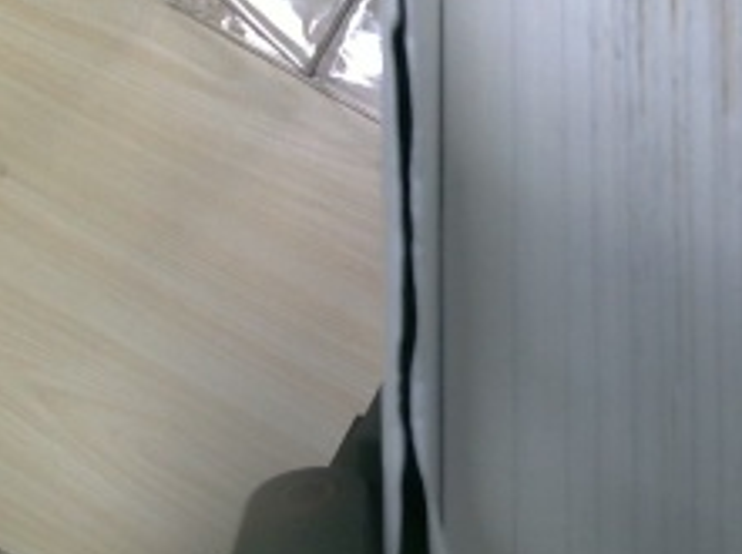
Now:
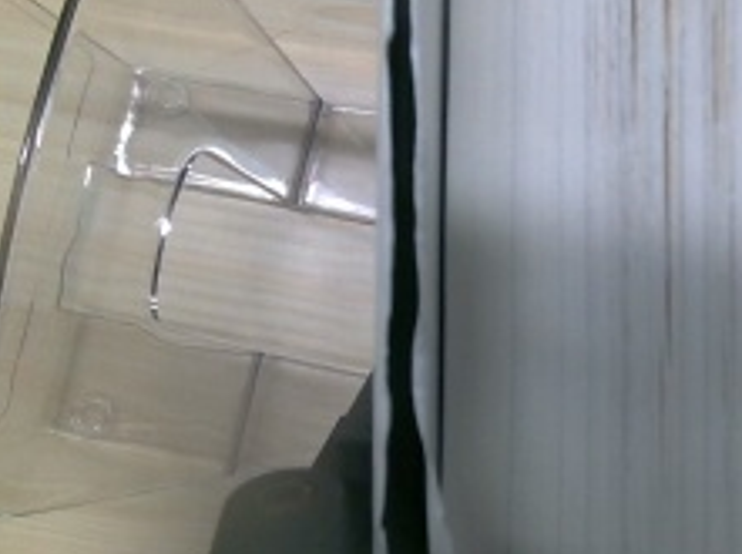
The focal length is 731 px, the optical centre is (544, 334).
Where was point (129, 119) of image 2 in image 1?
out of view
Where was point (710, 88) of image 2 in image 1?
moved
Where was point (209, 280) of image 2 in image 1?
out of view
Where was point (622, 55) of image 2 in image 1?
moved
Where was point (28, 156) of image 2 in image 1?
out of view
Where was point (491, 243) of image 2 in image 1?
moved
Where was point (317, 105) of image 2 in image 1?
out of view
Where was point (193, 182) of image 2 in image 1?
out of view
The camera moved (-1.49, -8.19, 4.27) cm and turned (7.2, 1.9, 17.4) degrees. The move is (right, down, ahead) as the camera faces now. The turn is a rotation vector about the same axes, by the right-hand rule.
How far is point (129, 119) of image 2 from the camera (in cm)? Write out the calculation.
Same point in image 1: out of view, so can't triangulate
Estimated depth ≈ 26.3 cm
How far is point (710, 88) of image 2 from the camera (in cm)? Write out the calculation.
Same point in image 1: it moved, so can't triangulate
Estimated depth ≈ 6.7 cm
